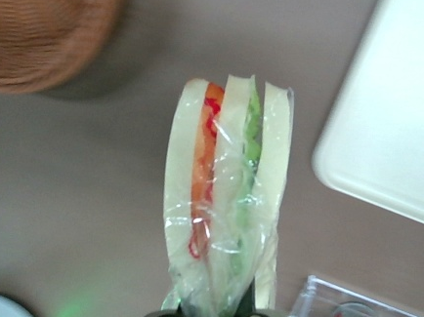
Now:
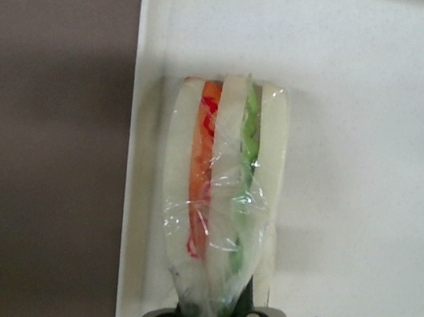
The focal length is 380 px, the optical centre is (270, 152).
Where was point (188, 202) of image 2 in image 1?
moved
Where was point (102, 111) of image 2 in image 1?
[355, 8]
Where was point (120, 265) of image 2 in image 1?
[336, 102]
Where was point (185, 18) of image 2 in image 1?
out of view
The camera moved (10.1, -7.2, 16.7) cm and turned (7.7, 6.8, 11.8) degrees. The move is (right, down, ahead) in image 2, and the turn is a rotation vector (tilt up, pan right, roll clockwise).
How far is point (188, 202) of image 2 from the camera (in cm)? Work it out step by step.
Same point in image 1: it moved, so can't triangulate
Depth by eye ≈ 14.0 cm
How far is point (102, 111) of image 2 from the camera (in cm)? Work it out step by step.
Same point in image 1: (355, 8)
Lens distortion: small
Corrected for the turn = (355, 8) rotated by (-7.7, -6.8, -11.8) degrees = (282, 56)
Disparity in x = 282 - 102 = 180 px
Pixels from centre = 282 - 270 = 12 px
Depth = (focal length * move right - pixels from centre * move ahead) / disparity = (380 * 10.1 - 12 * 16.7) / 180 = (3838 - 200.4) / 180 = 3637.6 / 180 = 20.2 cm
